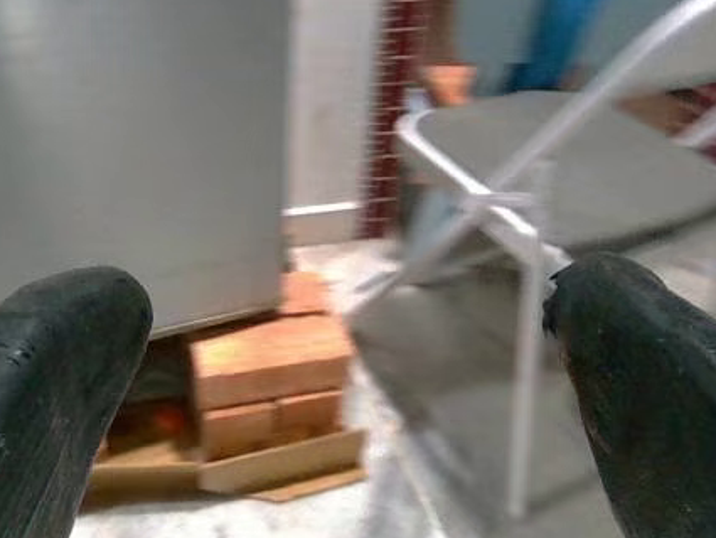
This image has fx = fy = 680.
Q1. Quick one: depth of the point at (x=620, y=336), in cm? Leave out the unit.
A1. 8.6

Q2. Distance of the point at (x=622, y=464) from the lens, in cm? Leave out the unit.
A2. 8.8

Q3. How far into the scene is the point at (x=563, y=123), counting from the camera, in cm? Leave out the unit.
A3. 67.5

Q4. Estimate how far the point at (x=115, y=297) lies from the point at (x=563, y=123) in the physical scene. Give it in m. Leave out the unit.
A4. 0.645

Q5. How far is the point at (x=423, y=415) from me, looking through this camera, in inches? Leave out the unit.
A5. 41.5

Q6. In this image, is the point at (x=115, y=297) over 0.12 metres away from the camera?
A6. No.

